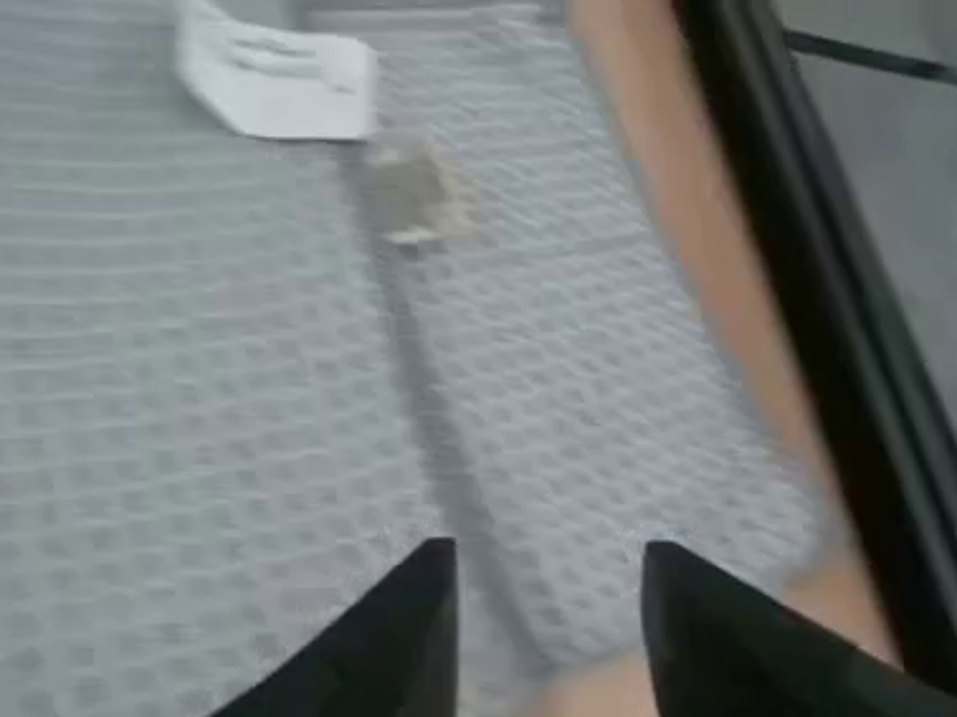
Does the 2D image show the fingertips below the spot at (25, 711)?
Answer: No.
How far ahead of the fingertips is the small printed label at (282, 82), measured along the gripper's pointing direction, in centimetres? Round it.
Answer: About 15 cm.
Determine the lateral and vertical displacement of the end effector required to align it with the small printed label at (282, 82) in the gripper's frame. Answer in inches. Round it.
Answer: Left 2 in, up 3 in.
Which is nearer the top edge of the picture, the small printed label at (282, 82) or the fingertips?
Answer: The small printed label at (282, 82).
